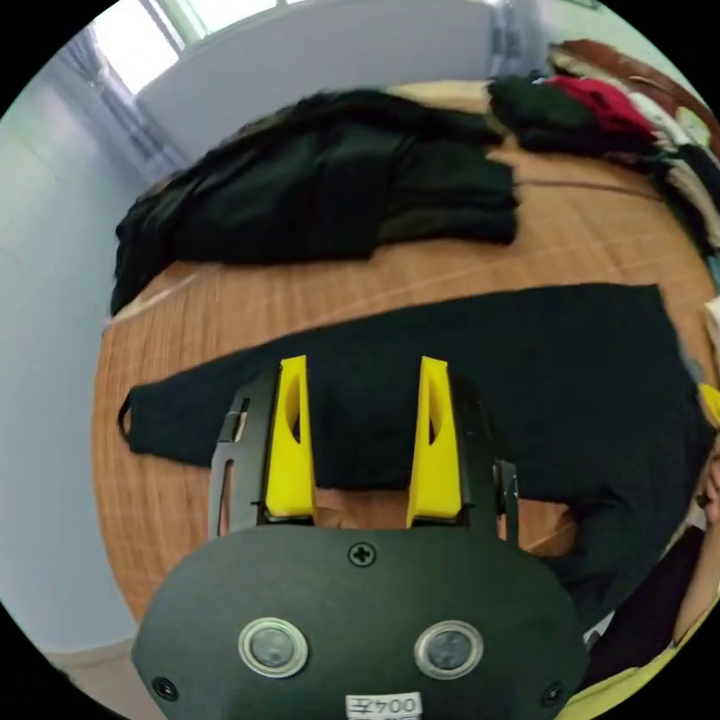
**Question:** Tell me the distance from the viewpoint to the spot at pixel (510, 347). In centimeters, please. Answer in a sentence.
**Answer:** From the viewpoint of this photo, the spot at pixel (510, 347) is 32.0cm away.

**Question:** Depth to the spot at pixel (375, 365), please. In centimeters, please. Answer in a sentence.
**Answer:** The camera sees the spot at pixel (375, 365) at a depth of 34.4cm.

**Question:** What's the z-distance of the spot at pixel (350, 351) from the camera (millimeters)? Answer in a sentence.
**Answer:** The distance from the camera to the spot at pixel (350, 351) is 357mm.

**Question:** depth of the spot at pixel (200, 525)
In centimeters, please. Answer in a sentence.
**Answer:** The spot at pixel (200, 525) is at a depth of 32.1cm.

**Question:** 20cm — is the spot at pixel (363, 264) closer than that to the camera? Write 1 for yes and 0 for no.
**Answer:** 0

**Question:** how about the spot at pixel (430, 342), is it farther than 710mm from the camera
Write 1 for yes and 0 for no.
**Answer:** 0

